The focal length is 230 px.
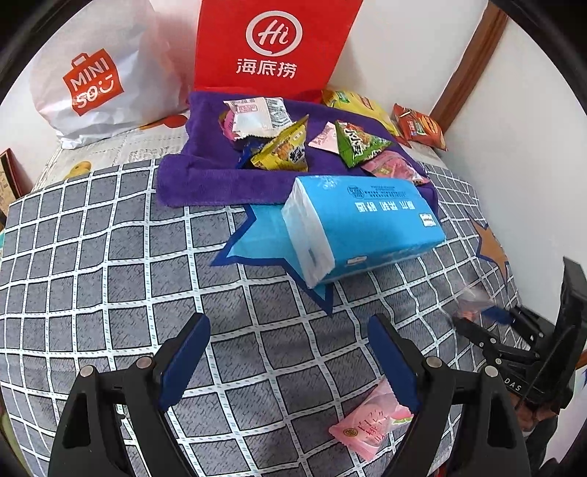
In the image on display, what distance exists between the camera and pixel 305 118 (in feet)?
0.622

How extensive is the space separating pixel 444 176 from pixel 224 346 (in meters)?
0.528

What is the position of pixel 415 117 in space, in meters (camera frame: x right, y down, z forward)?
(0.341, -0.375, 0.458)

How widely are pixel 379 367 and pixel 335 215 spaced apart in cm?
13.6

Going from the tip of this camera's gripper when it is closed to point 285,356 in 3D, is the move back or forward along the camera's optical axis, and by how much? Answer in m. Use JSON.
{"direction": "forward", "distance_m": 0.032}

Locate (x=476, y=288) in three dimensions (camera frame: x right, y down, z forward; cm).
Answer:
(28.4, 5.1, 25.4)

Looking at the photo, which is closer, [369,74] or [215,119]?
[215,119]

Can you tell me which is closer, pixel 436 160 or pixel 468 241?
pixel 468 241

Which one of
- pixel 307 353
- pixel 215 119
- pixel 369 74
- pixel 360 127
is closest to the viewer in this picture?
pixel 307 353

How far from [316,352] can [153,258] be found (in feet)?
0.525

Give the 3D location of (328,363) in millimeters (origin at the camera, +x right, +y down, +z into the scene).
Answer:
(32, 87, 166)

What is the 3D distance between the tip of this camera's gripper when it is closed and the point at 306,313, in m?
0.058

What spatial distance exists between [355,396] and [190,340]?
0.141m

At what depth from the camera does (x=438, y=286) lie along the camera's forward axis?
24.0 cm

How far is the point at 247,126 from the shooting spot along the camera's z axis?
188mm

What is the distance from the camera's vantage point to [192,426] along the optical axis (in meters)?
0.116

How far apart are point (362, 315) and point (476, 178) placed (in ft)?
2.066

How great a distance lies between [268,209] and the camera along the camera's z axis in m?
0.228

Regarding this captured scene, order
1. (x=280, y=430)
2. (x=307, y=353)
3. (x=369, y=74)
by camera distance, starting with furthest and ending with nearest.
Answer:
(x=369, y=74)
(x=307, y=353)
(x=280, y=430)

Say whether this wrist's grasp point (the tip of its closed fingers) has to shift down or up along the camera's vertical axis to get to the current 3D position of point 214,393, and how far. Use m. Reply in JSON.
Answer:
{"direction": "down", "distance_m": 0.064}

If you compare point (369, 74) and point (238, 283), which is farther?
point (369, 74)

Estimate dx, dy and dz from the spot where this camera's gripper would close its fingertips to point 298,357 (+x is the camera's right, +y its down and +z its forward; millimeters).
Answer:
(7, 45, 34)

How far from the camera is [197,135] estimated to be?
0.716 ft

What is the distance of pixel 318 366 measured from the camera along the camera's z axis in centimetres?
16.3

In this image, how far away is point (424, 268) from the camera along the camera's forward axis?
24.6cm

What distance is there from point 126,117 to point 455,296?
54.1cm

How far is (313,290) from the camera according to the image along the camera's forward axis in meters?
0.198
